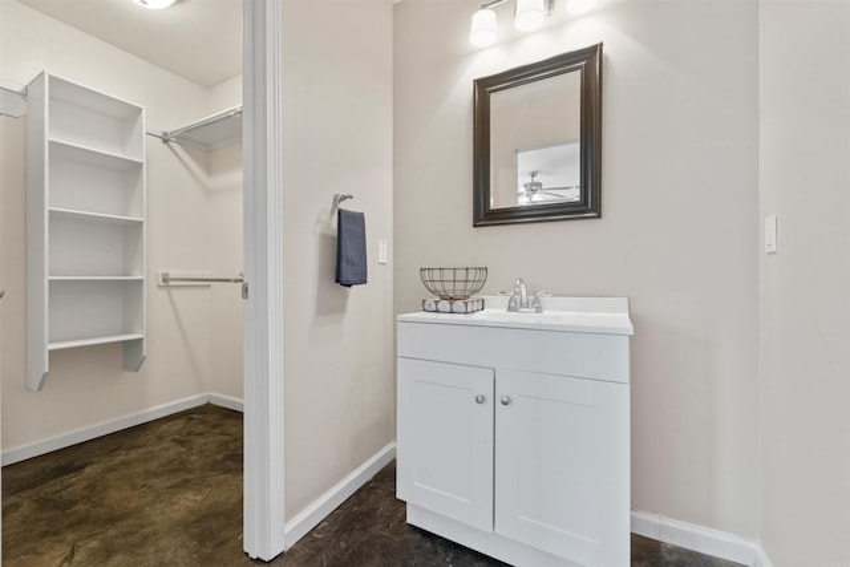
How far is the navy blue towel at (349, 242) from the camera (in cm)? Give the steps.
Edges: (352, 210), (350, 287)
Actual size ≈ 32.9 cm
Apparent size = √((352 - 350)² + (287 - 210)²) = 77 px
Focal length ≈ 360 px
Distance from the camera = focal length · actual size / apparent size = 360 · 32.9 / 77 = 153.8 cm
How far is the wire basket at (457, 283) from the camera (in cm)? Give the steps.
Edges: (420, 279), (487, 278)
Actual size ≈ 32.8 cm
Apparent size = √((487 - 420)² + (279 - 278)²) = 67 px
Distance from the camera = focal length · actual size / apparent size = 360 · 32.8 / 67 = 176.2 cm
